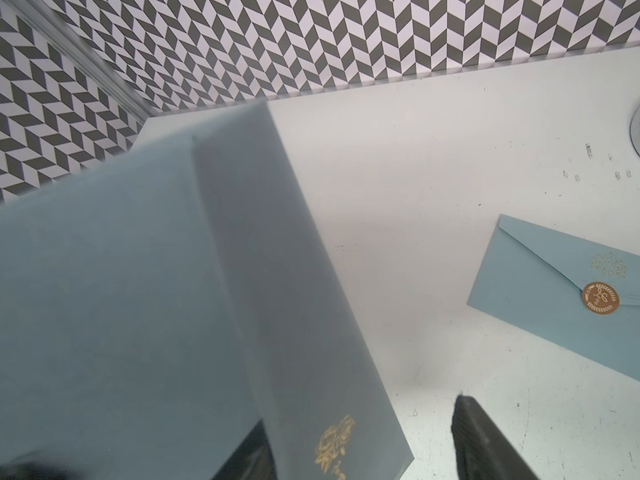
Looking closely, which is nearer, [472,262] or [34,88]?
[472,262]

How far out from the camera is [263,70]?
0.516 metres

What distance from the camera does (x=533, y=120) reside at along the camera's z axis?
0.337m

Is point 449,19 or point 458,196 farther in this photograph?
point 449,19

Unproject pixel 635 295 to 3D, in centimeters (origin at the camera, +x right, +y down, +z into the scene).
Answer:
(29.2, 4.7, 22.0)

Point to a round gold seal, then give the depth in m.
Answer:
(600, 297), 0.230 m

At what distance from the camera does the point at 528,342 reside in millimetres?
241

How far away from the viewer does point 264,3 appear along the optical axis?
42.6cm

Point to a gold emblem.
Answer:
(334,448)

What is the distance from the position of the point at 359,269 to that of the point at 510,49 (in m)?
0.368

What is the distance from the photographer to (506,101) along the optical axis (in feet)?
1.192

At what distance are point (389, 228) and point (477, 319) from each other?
0.141m

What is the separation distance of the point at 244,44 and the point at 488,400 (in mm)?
572

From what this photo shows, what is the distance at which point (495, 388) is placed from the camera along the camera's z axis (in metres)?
0.238

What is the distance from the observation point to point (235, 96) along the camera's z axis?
0.584 metres

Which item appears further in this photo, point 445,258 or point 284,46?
point 284,46

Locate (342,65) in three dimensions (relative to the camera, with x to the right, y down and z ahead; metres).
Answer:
(0.041, -0.266, 0.465)

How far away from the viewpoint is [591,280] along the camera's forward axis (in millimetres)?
238

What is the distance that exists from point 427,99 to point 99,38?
576 millimetres
